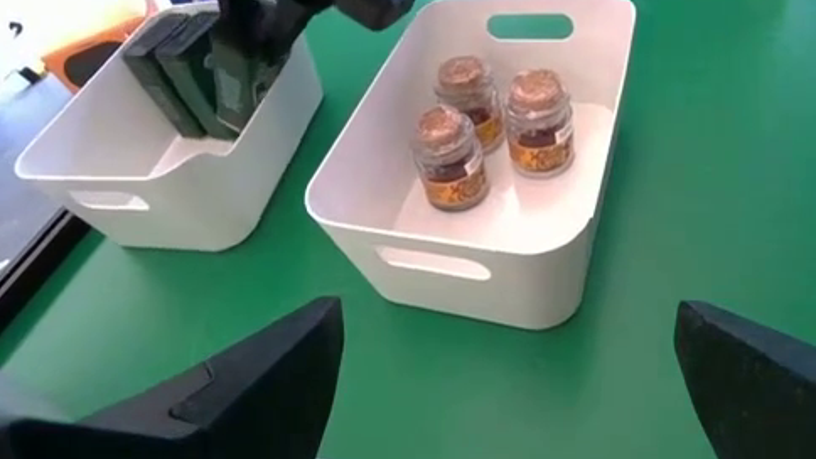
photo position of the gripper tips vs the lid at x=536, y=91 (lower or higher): lower
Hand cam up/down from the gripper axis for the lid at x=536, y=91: up
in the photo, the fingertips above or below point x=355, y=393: above
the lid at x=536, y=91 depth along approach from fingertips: 22.5 centimeters
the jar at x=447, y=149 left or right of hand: left
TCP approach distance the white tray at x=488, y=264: 12.4 centimeters
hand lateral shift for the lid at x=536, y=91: 4.1 centimeters right
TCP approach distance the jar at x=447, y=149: 21.2 centimeters
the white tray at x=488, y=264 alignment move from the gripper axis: 0.8 centimeters right and 4.1 centimeters down
